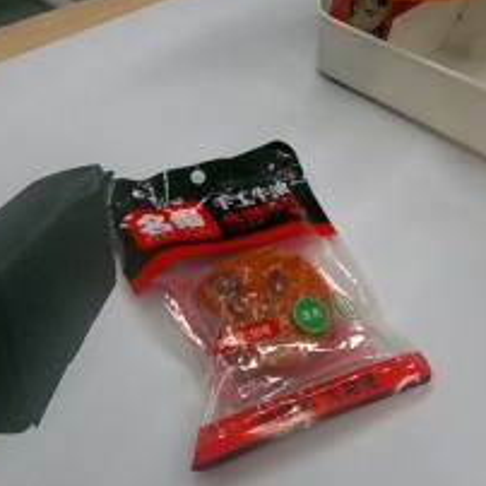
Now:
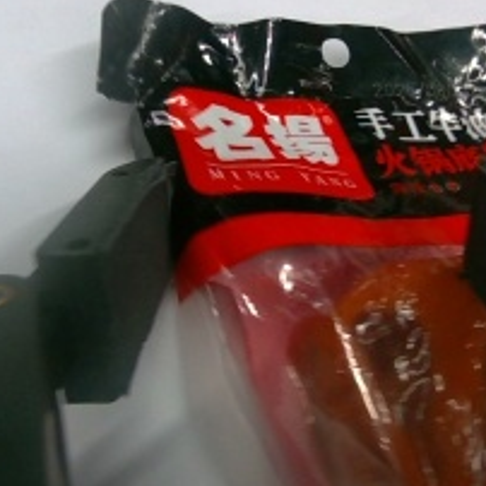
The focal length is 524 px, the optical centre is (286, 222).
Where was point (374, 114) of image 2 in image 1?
[221, 199]
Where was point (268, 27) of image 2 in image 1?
[164, 175]
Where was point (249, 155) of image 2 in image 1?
[163, 230]
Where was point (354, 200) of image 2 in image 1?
[212, 237]
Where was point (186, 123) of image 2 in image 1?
[134, 225]
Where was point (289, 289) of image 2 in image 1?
[189, 276]
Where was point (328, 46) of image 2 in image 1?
[194, 175]
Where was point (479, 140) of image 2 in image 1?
[278, 196]
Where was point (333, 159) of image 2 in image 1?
[202, 223]
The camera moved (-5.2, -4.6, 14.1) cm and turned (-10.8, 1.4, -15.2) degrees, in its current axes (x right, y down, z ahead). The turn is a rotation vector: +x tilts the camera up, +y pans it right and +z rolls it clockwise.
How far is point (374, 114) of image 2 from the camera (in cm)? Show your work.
Match in image 1: (221, 199)
Lens distortion: small
Without the rotation = (221, 199) rotated by (10.8, -1.4, 15.2) degrees = (228, 80)
Parallax in x = 228 − 374 = -146 px
Pixels from centre = 228 − 286 = -58 px
Depth = (focal length × move right − pixels from centre × move ahead) / parallax = (524 × (-5.2) − (-58) × 14.1) / (-146) = (-2724.8 − (-817.8)) / (-146) = -1907 / (-146) = 13.1 cm
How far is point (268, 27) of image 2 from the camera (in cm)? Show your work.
Match in image 1: (164, 175)
Lens distortion: small
Without the rotation = (164, 175) rotated by (10.8, -1.4, 15.2) degrees = (176, 39)
Parallax in x = 176 − 268 = -92 px
Pixels from centre = 176 − 286 = -110 px
Depth = (focal length × move right − pixels from centre × move ahead) / parallax = (524 × (-5.2) − (-110) × 14.1) / (-92) = (-2724.8 − (-1551)) / (-92) = -1173.8 / (-92) = 12.8 cm
